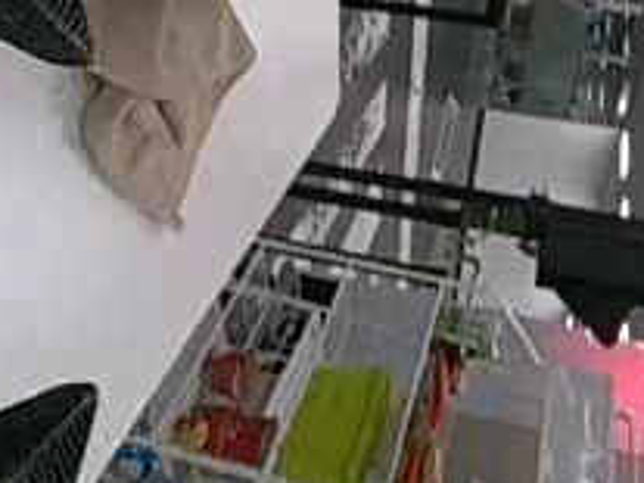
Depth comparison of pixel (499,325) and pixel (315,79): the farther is pixel (499,325).
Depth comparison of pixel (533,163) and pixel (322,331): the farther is pixel (533,163).
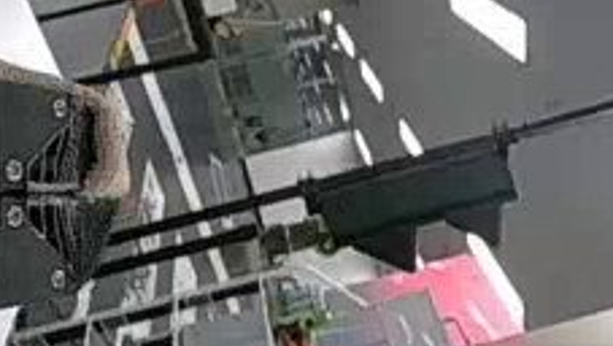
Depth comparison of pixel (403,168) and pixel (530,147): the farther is pixel (530,147).
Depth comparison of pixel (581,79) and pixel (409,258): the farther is pixel (581,79).
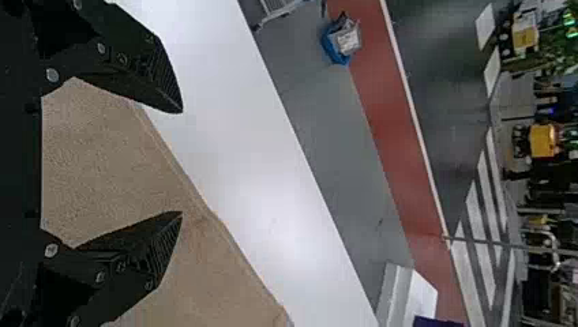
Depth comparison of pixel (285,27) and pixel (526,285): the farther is pixel (526,285).
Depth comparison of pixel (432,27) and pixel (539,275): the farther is pixel (539,275).
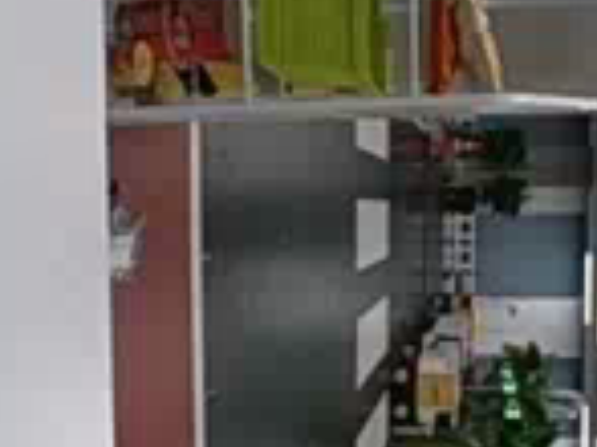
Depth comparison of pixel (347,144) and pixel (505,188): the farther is pixel (505,188).
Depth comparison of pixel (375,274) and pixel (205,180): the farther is pixel (375,274).
